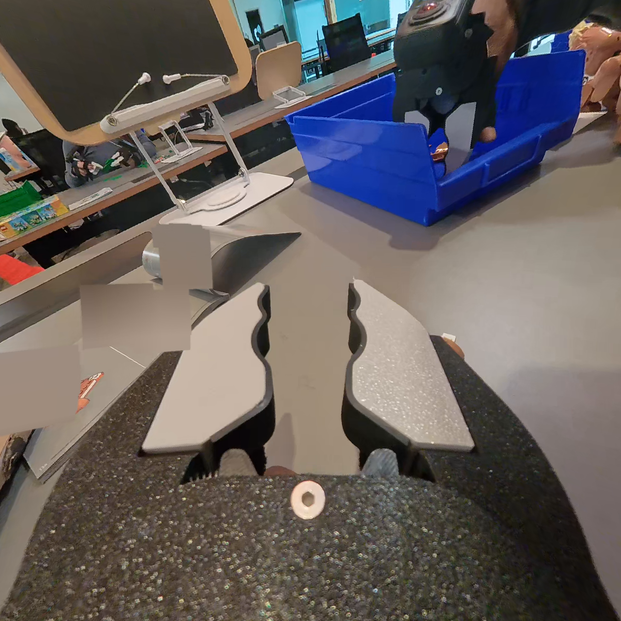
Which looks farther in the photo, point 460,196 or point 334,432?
point 460,196

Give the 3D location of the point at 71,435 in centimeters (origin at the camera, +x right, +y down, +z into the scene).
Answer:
(-18.0, 9.3, 21.6)

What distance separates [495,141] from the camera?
0.375 metres

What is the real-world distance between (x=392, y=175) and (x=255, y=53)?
8.830 ft

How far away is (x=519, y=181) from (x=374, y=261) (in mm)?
206

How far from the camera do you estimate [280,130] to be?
1.847 meters

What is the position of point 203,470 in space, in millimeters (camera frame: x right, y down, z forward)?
(-24, 36, 65)

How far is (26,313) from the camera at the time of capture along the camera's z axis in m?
0.390

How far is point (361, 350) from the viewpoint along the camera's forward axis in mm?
88

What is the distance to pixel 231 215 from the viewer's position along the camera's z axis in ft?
1.508

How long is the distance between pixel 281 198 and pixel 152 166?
217 mm

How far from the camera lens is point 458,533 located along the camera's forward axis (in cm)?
4.6

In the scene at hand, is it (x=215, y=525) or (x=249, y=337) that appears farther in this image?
(x=249, y=337)

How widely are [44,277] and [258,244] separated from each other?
1.263 feet

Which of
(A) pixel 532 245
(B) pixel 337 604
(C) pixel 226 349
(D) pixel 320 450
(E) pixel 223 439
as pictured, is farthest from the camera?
(A) pixel 532 245

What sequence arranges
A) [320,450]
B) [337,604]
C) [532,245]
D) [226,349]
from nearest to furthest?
[337,604] → [226,349] → [320,450] → [532,245]

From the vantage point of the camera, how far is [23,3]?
33.9cm

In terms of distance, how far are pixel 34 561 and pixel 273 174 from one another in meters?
0.610

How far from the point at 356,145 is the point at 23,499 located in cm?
41.6

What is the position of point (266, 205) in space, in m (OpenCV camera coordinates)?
(-0.073, -0.172, 0.460)

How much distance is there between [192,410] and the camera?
0.070 metres

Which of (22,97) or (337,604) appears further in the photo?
(22,97)

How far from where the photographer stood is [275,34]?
2.143 m
